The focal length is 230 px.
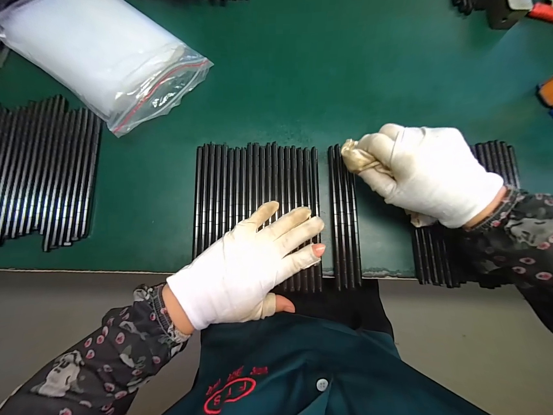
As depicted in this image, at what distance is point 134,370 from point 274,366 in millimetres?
130

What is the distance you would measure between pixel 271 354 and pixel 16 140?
1.350 feet

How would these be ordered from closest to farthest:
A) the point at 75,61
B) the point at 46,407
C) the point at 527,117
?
the point at 46,407, the point at 75,61, the point at 527,117

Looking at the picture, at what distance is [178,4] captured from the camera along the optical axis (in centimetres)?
33.2

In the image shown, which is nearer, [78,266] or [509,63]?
[78,266]

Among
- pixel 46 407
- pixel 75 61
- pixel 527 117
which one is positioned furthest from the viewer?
pixel 527 117

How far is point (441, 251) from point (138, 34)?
471mm

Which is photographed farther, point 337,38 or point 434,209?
point 337,38

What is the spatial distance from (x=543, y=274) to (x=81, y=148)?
491 millimetres

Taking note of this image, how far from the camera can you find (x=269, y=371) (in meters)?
0.232

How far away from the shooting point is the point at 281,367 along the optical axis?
242 millimetres

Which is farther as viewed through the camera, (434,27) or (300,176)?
(434,27)

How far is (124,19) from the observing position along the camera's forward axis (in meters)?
0.311

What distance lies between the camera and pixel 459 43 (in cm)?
34.3

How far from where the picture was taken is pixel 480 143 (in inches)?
11.90

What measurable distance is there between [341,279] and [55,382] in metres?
0.270

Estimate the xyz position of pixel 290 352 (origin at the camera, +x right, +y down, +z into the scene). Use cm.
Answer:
(1.7, 17.4, 27.8)

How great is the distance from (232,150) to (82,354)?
0.245 meters

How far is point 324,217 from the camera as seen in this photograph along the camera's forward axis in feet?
0.939

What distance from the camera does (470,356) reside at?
0.357 meters

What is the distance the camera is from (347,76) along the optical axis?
0.321m

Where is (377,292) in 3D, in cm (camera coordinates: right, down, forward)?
(20.1, 17.0, 46.4)

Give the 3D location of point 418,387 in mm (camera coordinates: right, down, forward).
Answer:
(130, 164, 212)
